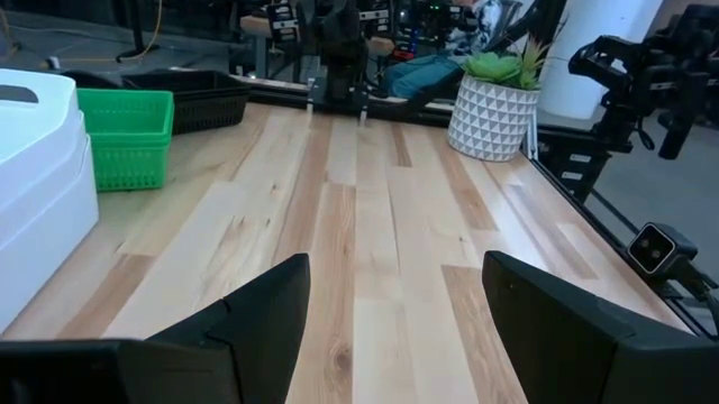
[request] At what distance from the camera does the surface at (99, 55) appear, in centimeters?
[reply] 352.0
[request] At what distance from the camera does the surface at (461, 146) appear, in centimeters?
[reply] 65.2
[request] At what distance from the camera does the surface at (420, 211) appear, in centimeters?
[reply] 46.0
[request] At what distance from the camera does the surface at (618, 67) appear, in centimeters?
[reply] 73.8
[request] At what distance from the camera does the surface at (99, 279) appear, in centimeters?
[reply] 29.1
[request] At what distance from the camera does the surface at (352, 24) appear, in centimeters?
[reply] 51.8
